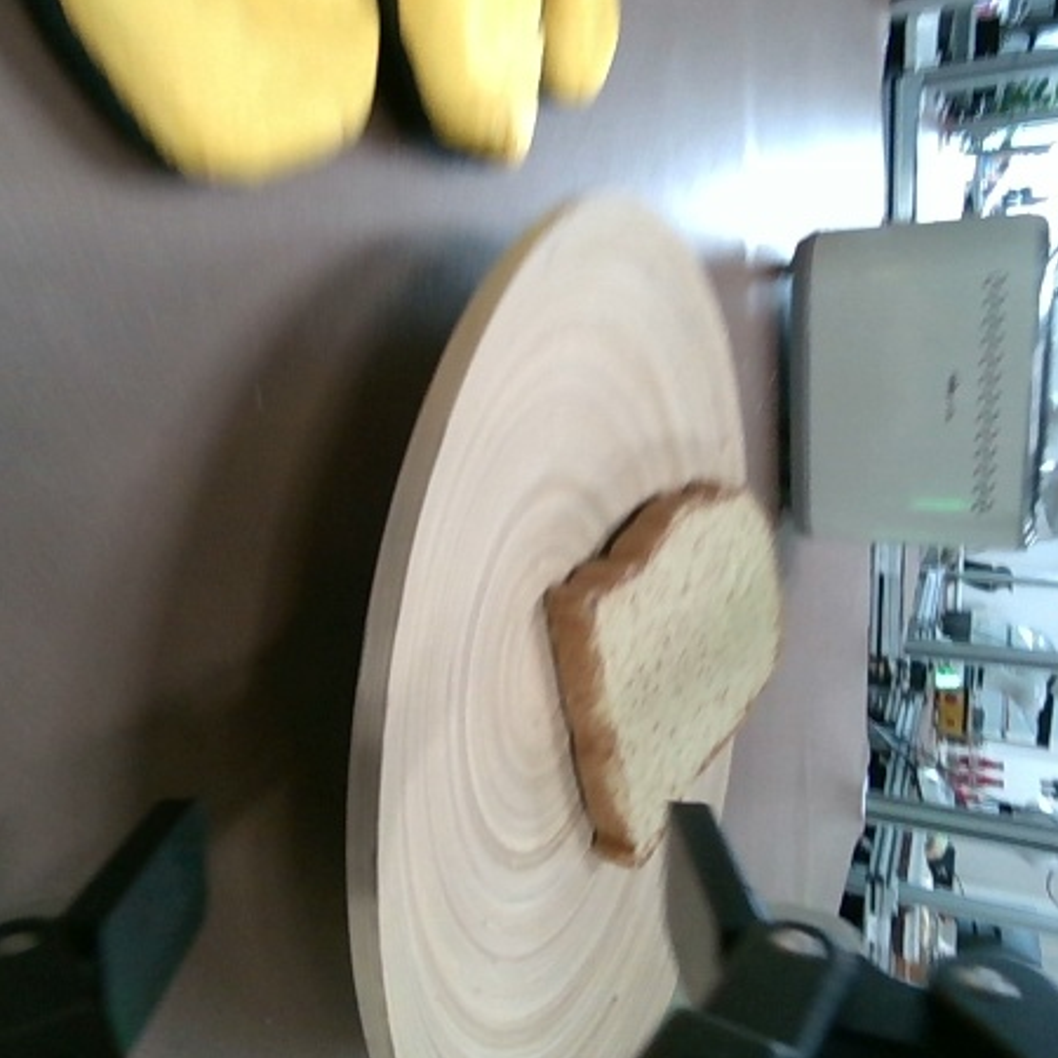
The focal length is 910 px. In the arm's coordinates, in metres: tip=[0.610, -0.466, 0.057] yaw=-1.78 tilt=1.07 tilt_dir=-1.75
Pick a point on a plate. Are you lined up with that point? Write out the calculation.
Plate: at (485, 654)
Where the gripper would land if lowered vertically: (363, 850)
Offset right in the image ≈ 0.104 m
Offset up in the image ≈ 0.015 m
Image right, in the arm's axes = (cos(yaw), sin(yaw)) = (cos(-1.78), sin(-1.78)) = (-0.208, -0.978)
Image up, in the arm's axes = (-sin(yaw), cos(yaw)) = (0.978, -0.208)
Move = offset right * image right + offset up * image up = 0.104 * (-0.208, -0.978) + 0.015 * (0.978, -0.208) = (-0.007, -0.105) m
New position = tip + move = (0.610, -0.466) + (-0.007, -0.105) = (0.603, -0.571) m
Length of the move = sqrt((-0.007)^2 + (-0.105)^2) = 0.105 m
Lined up (within 0.02 m)? 0.105 >= 0.02, so no
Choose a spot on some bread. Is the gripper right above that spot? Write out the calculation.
Bread: at (673, 654)
Where the gripper would land if lowered vertically: (363, 850)
Offset right in the image ≈ 0.207 m
Offset up in the image ≈ -0.003 m
Image right, in the arm's axes = (cos(yaw), sin(yaw)) = (cos(-1.78), sin(-1.78)) = (-0.208, -0.978)
Image up, in the arm's axes = (-sin(yaw), cos(yaw)) = (0.978, -0.208)
Move = offset right * image right + offset up * image up = 0.207 * (-0.208, -0.978) + (-0.003) * (0.978, -0.208) = (-0.046, -0.202) m
New position = tip + move = (0.610, -0.466) + (-0.046, -0.202) = (0.564, -0.668) m
Length of the move = sqrt((-0.046)^2 + (-0.202)^2) = 0.207 m
Lined up (within 0.02 m)? 0.207 >= 0.02, so no
